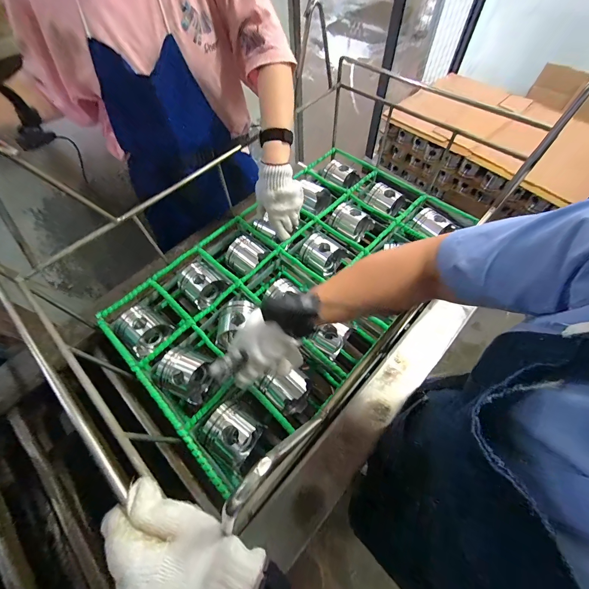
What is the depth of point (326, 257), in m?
0.68
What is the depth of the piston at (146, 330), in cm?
62.5
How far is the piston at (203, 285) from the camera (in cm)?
68.0
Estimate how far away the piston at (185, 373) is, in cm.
57.7
